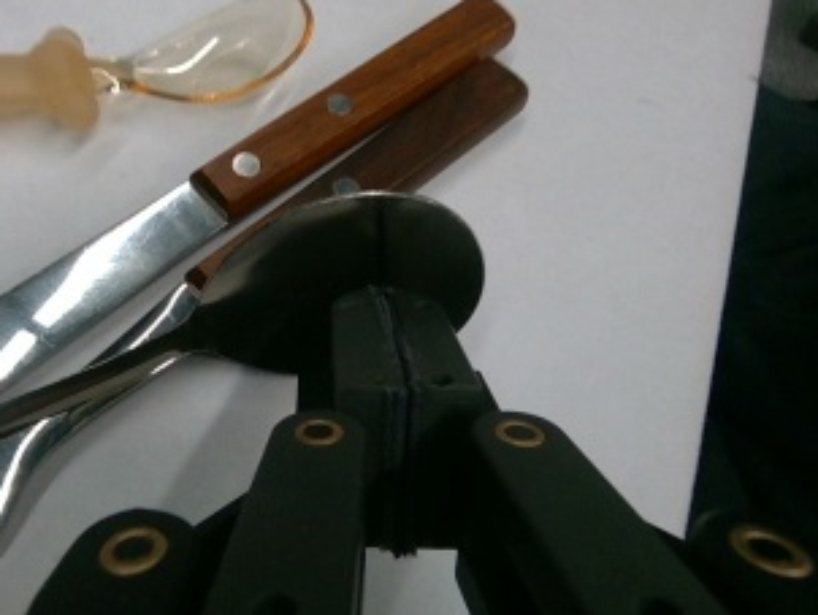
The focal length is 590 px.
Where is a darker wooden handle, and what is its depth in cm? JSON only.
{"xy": [348, 109], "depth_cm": 13.4}
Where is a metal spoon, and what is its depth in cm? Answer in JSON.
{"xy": [367, 239], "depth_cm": 9.2}
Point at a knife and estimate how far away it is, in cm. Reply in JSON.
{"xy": [12, 334], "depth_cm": 10.5}
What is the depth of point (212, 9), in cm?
15.5
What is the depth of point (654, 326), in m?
0.137
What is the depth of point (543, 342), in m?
0.130
